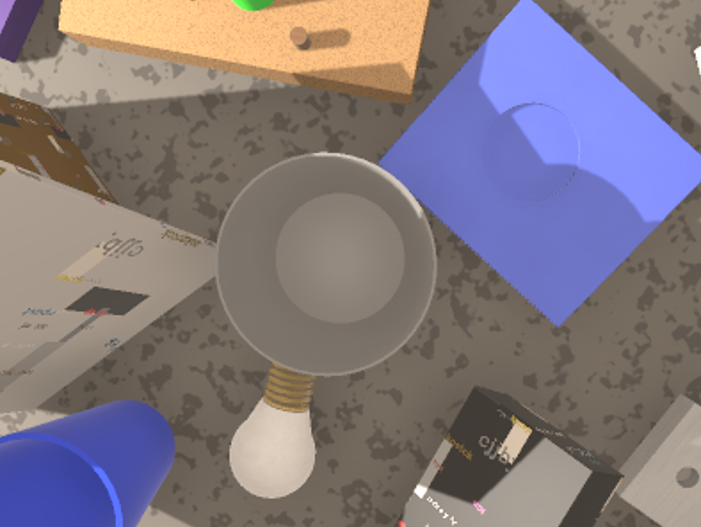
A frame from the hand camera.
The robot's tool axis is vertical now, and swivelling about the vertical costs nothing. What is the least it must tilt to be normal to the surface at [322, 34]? 0°
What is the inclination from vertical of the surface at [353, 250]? 90°
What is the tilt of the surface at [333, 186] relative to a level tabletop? 71°
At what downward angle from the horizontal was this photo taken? 84°
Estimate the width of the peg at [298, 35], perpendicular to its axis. 0.3 in
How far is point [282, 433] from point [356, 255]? 4.1 in
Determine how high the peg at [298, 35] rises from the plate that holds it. 0.5 in
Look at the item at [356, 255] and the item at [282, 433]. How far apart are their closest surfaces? 0.4 in
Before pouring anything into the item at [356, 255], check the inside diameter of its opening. 3.9 in
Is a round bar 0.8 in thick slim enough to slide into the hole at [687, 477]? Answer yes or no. no
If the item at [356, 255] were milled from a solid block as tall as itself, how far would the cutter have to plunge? 2.7 in
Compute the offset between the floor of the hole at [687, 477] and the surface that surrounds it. 0.4 in
